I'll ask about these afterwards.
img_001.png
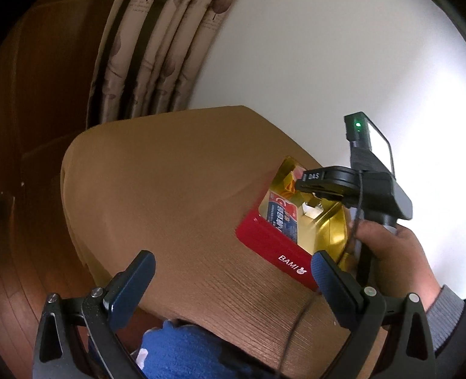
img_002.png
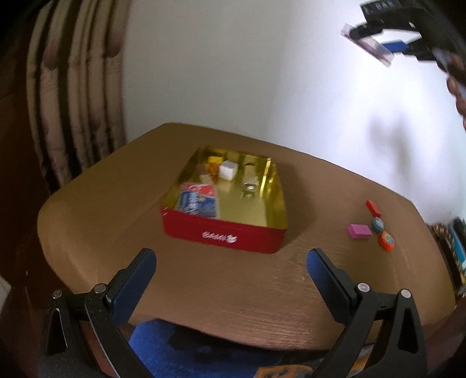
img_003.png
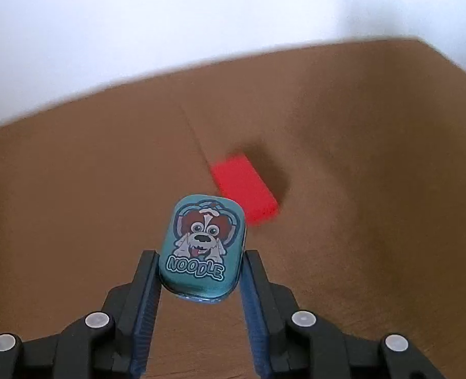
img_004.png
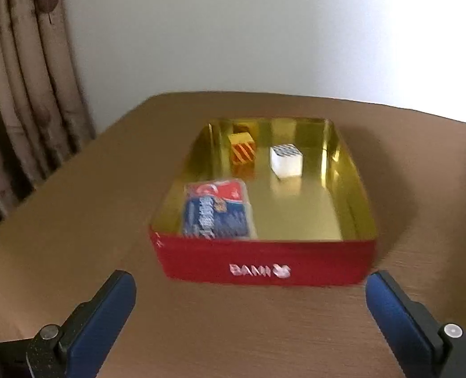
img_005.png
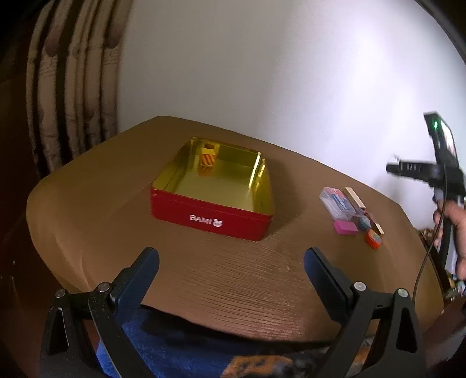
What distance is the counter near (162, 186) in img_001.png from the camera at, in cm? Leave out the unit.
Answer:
24.8
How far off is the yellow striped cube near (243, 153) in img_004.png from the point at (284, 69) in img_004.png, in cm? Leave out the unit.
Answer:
30.4
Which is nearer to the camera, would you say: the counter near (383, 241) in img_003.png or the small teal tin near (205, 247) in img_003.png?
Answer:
small teal tin
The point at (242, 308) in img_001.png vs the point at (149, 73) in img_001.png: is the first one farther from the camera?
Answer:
No.
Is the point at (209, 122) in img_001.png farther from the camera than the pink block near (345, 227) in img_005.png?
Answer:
Yes.
